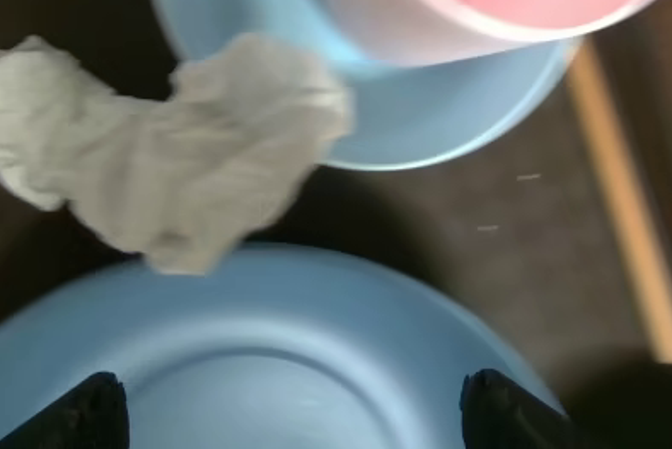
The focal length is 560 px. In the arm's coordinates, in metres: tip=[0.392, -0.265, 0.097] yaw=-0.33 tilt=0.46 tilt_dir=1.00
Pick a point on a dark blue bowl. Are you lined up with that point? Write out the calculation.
Dark blue bowl: pixel (287, 347)
Spot straight below the gripper: (255, 304)
Offset right in the picture: about 0.012 m
Offset up in the picture: about -0.017 m
Picture right, in the arm's axes = (cos(yaw), sin(yaw)) = (cos(-0.33), sin(-0.33)) = (0.946, -0.324)
Picture up, in the arm's axes = (-sin(yaw), cos(yaw)) = (0.324, 0.946)
Move = offset right * picture right + offset up * picture up = 0.012 * (0.946, -0.324) + (-0.017) * (0.324, 0.946) = (0.006, -0.020) m
Target = tip + move = (0.392, -0.265) + (0.006, -0.020) = (0.398, -0.285) m
Distance to move = sqrt(0.006^2 + (-0.020)^2) = 0.021 m
Lined up (within 0.02 m)? 0.021 >= 0.02, so no
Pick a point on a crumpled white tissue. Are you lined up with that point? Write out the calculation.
Crumpled white tissue: pixel (152, 152)
Spot straight below the gripper: (255, 304)
Offset right in the picture: about -0.028 m
Offset up in the picture: about 0.045 m
Picture right, in the arm's axes = (cos(yaw), sin(yaw)) = (cos(-0.33), sin(-0.33)) = (0.946, -0.324)
Picture up, in the arm's axes = (-sin(yaw), cos(yaw)) = (0.324, 0.946)
Move = offset right * picture right + offset up * picture up = -0.028 * (0.946, -0.324) + 0.045 * (0.324, 0.946) = (-0.012, 0.052) m
Target = tip + move = (0.392, -0.265) + (-0.012, 0.052) = (0.380, -0.213) m
Distance to move = sqrt((-0.012)^2 + 0.052^2) = 0.053 m
Lined up (within 0.02 m)? 0.053 >= 0.02, so no
